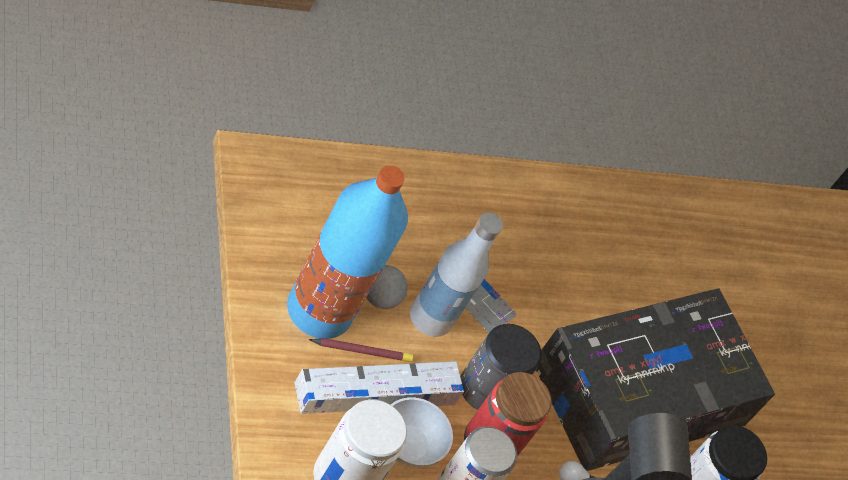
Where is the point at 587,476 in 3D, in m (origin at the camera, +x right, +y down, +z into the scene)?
(0.206, 0.297, 2.638)

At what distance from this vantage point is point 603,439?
8.580 ft

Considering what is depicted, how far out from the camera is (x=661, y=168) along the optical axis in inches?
165.92

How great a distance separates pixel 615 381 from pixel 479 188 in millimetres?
368

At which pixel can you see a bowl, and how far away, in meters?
(424, 432), 2.623 meters

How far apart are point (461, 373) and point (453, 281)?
5.90 inches

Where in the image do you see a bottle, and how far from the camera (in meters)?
(349, 255), 2.497 meters

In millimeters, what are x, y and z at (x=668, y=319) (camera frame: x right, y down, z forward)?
(318, 103, 2725)

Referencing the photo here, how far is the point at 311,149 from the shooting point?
280.7 centimetres

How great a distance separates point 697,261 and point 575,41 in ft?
4.854

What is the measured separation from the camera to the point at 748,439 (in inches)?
102.31

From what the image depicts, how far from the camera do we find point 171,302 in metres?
3.693

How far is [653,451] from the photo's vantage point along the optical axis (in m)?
2.190

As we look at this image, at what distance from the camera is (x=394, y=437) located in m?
2.447

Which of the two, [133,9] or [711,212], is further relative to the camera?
[133,9]

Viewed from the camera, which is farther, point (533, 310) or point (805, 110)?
point (805, 110)

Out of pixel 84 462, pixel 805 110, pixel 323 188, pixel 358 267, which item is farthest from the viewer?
pixel 805 110

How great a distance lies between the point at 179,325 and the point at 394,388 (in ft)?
3.737

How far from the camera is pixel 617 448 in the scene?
263.9 centimetres
